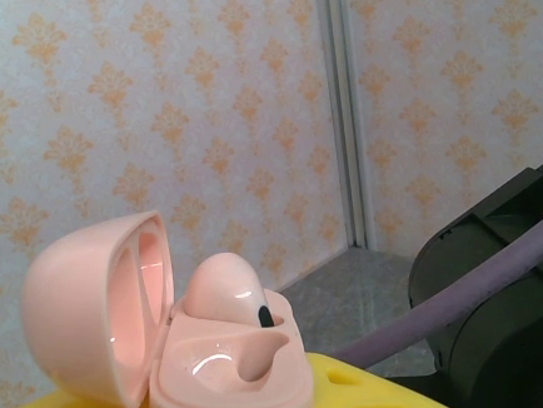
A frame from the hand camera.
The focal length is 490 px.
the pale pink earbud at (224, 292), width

About 1.2 cm across.

